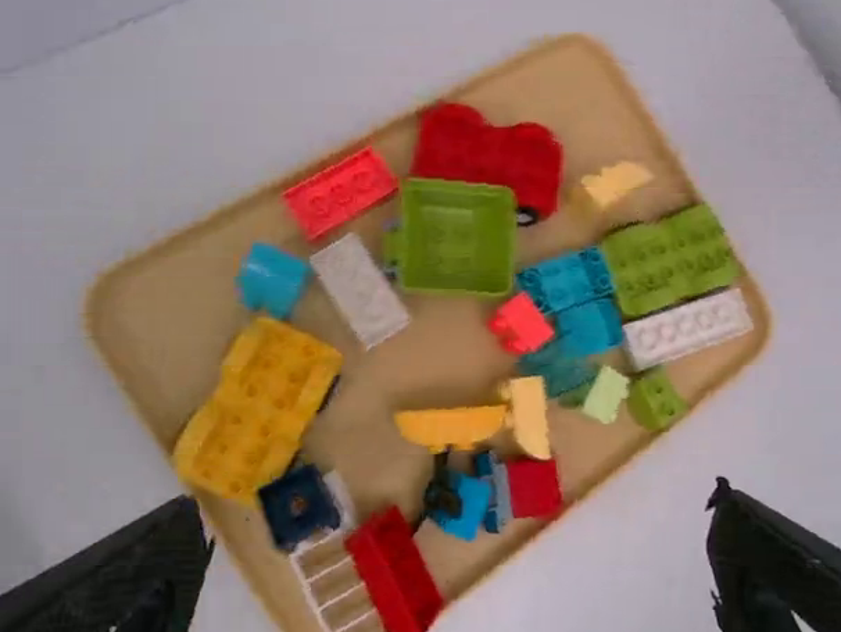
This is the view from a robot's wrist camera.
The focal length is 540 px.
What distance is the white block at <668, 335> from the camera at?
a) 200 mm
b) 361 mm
b)
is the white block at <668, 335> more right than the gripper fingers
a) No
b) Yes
b)
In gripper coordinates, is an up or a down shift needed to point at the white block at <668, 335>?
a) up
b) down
b)
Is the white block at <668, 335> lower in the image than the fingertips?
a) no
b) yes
a)
